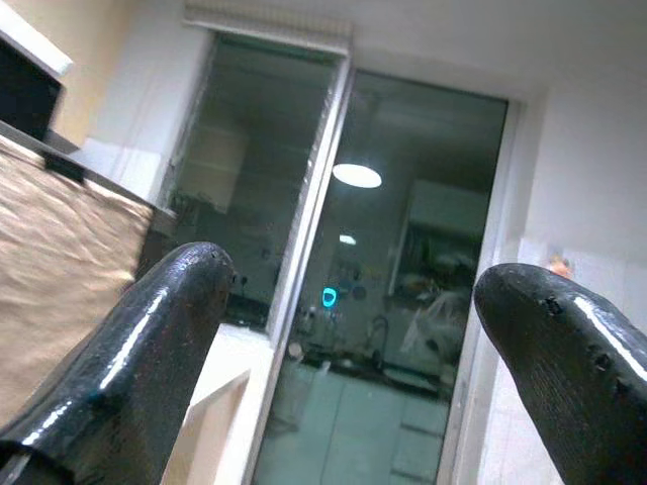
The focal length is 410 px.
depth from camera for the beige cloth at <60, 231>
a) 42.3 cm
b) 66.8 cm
a) 42.3 cm
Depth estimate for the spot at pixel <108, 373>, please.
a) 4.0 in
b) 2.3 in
b) 2.3 in
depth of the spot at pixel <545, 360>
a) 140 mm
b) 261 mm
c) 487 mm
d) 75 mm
d) 75 mm
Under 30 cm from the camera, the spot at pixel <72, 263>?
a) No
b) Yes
a) No
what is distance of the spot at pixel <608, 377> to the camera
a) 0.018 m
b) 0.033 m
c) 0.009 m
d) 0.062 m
d) 0.062 m
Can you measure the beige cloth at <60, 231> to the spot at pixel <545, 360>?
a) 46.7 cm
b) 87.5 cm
a) 46.7 cm
